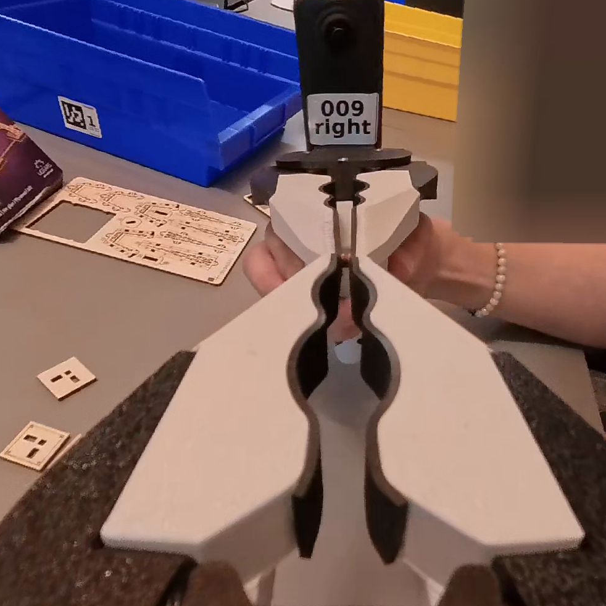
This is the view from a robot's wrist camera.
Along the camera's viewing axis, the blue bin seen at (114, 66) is 433 mm out.
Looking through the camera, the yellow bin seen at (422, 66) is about 689 mm away.
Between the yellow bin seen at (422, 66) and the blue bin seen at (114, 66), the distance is 435 mm.
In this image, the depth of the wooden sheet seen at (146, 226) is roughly 423 mm.
